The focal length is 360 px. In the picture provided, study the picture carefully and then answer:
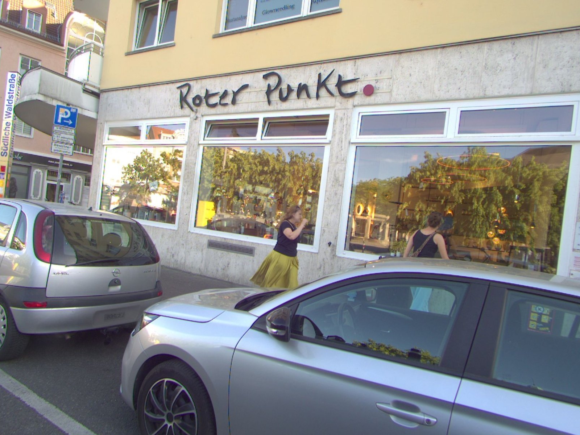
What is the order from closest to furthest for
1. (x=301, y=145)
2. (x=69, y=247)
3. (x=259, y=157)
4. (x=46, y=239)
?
(x=46, y=239), (x=69, y=247), (x=301, y=145), (x=259, y=157)

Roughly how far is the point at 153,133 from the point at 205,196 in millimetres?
4335

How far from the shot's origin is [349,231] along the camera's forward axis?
655cm

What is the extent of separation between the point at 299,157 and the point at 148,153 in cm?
496

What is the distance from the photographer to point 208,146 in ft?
26.4

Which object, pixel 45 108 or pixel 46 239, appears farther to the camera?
pixel 45 108

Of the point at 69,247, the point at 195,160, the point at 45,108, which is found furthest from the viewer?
the point at 45,108

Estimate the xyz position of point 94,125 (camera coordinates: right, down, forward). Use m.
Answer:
(-6.03, -2.73, 10.81)

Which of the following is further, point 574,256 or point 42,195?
point 42,195

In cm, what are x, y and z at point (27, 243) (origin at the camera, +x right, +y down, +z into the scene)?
(-236, 23, 310)

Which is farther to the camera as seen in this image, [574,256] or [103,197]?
[103,197]

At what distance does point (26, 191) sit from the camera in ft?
76.4

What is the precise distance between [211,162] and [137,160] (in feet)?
12.4

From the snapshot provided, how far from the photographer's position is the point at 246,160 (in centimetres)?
1643

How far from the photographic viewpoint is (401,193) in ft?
37.9

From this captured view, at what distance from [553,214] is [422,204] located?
1180cm

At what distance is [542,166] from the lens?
9.21 metres

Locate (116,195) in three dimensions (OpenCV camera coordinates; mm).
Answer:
(-4930, -610, 9983)

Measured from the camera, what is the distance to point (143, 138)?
9143mm

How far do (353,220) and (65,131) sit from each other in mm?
6201

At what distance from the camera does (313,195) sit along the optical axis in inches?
1094

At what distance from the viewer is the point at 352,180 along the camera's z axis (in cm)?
642

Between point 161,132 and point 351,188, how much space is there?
7.70 meters
